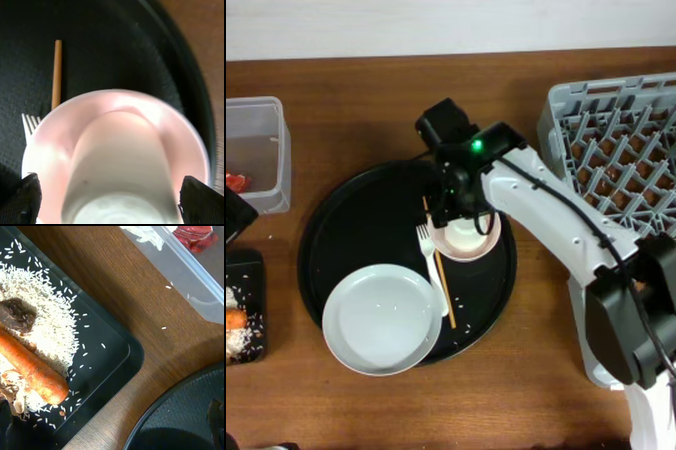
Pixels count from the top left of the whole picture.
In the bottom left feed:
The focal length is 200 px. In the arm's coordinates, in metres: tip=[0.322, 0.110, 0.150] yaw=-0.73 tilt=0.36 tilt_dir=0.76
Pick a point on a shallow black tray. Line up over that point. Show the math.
Shallow black tray: pixel (117, 344)
Spot straight below the gripper: (107, 354)
Offset right in the picture ~ 0.012 m
Offset up in the picture ~ 0.012 m
Picture right, in the arm's axes = (cos(yaw), sin(yaw)) = (cos(-0.73), sin(-0.73)) = (0.745, -0.667)
Picture up, in the arm's axes = (-sin(yaw), cos(yaw)) = (0.667, 0.745)
Move = offset right * picture right + offset up * picture up = 0.012 * (0.745, -0.667) + 0.012 * (0.667, 0.745) = (0.017, 0.001) m
New position = tip + move = (0.322, 0.110) + (0.017, 0.001) = (0.339, 0.111) m
Distance to move = sqrt(0.017**2 + 0.001**2) = 0.017 m
Lined up to begin with (within 0.02 m)? 0.017 < 0.02, so yes
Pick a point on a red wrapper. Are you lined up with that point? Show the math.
Red wrapper: pixel (195, 235)
Spot straight below the gripper: (107, 354)
Offset right in the picture ~ 0.097 m
Offset up in the picture ~ 0.138 m
Picture right, in the arm's axes = (cos(yaw), sin(yaw)) = (cos(-0.73), sin(-0.73)) = (0.745, -0.667)
Picture up, in the arm's axes = (-sin(yaw), cos(yaw)) = (0.667, 0.745)
Move = offset right * picture right + offset up * picture up = 0.097 * (0.745, -0.667) + 0.138 * (0.667, 0.745) = (0.164, 0.038) m
New position = tip + move = (0.322, 0.110) + (0.164, 0.038) = (0.486, 0.148) m
Distance to move = sqrt(0.164**2 + 0.038**2) = 0.168 m
Lined up (within 0.02 m)? 0.168 >= 0.02, so no
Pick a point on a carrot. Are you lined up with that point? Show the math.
Carrot: pixel (21, 360)
Spot straight below the gripper: (107, 354)
Offset right in the picture ~ -0.096 m
Offset up in the picture ~ -0.004 m
Picture right, in the arm's axes = (cos(yaw), sin(yaw)) = (cos(-0.73), sin(-0.73)) = (0.745, -0.667)
Picture up, in the arm's axes = (-sin(yaw), cos(yaw)) = (0.667, 0.745)
Move = offset right * picture right + offset up * picture up = -0.096 * (0.745, -0.667) + (-0.004) * (0.667, 0.745) = (-0.074, 0.061) m
New position = tip + move = (0.322, 0.110) + (-0.074, 0.061) = (0.248, 0.171) m
Distance to move = sqrt((-0.074)**2 + 0.061**2) = 0.096 m
Lined up (within 0.02 m)? 0.096 >= 0.02, so no
